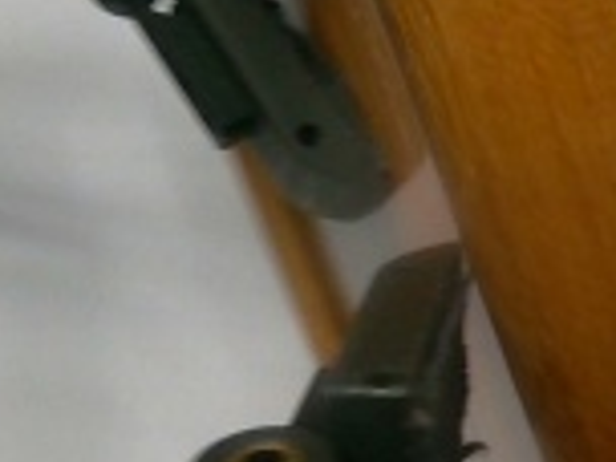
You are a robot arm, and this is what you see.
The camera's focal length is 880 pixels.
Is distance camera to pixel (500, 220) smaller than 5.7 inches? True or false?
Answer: True
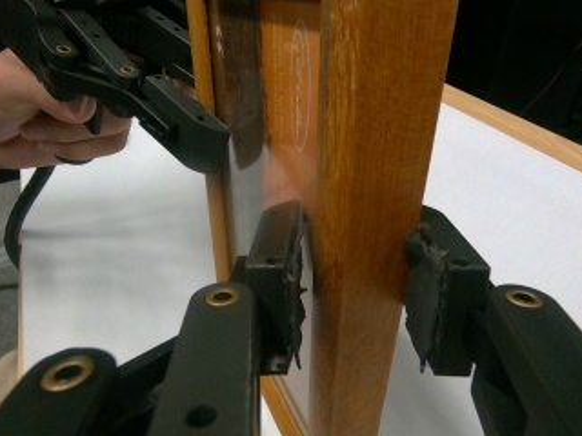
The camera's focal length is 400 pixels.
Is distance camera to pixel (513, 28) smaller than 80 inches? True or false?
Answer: True
